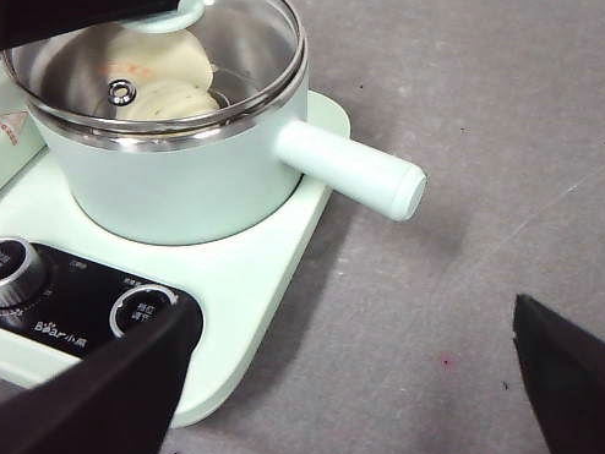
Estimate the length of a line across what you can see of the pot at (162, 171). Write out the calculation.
Physical size ~ 15.9 cm
Edge pixels: (95, 220), (308, 52)
Size in pixels = sqrt((308 - 95)**2 + (220 - 52)**2) = 271 px
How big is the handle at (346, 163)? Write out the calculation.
Physical size ~ 8.4 cm
Edge pixels: (281, 131), (419, 200)
Size in pixels = sqrt((419 - 281)**2 + (200 - 131)**2) = 154 px
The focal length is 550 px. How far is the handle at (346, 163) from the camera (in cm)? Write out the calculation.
Depth = focal length * physical size / size in pixels = 550 * 8.4 / 154 = 30.0 cm
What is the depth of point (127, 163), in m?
0.273
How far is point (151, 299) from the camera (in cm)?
28.0
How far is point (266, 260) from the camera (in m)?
0.323
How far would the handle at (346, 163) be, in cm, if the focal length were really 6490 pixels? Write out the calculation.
Depth = focal length * physical size / size in pixels = 6490 * 8.4 / 154 = 354.0 cm
